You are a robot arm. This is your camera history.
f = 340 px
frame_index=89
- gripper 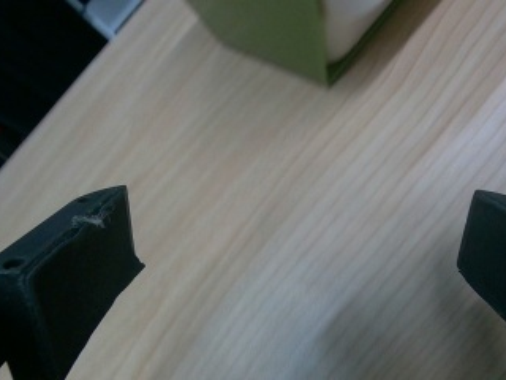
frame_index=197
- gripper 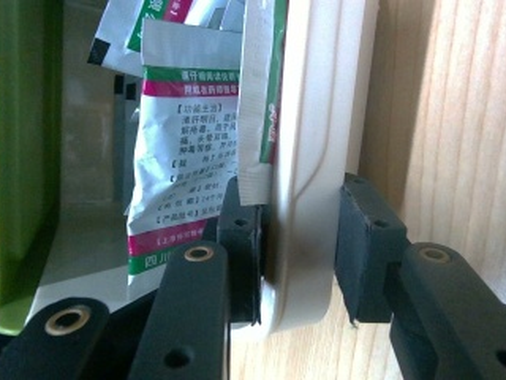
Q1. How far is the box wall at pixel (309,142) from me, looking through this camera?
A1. Around 0.082 metres.

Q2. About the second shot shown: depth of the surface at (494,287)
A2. Around 0.098 metres.

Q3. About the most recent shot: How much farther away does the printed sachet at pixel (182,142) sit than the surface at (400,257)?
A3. Around 0.020 metres.

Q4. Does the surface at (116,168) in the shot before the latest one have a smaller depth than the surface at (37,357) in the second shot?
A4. No.

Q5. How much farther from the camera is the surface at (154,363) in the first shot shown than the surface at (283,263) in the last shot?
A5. 0.074 metres.

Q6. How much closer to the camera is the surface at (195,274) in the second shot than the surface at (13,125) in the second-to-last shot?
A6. 1.221 metres.

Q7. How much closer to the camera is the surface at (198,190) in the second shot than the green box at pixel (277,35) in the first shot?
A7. 0.058 metres.

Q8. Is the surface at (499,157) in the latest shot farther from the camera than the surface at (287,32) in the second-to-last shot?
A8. No.

